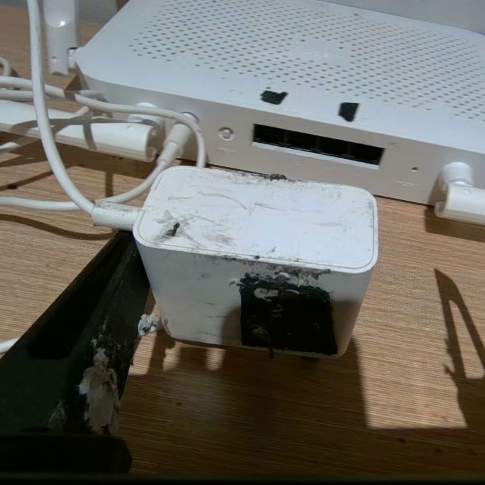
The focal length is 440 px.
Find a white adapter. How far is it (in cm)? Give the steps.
Position in the image: (256, 241)
Opposite edges: (139, 247), (371, 275)
Apparent size = sqrt((371 - 139)^2 + (275 - 247)^2) = 234 px
Real size: about 4.9 cm
Distance from the camera = focal length * real size / apparent size = 440 * 4.9 / 234 = 9.2 cm
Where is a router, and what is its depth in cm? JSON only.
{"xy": [341, 95], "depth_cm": 18.2}
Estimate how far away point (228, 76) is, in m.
0.18
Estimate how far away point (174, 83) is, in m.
0.17
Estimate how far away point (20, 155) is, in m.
0.19
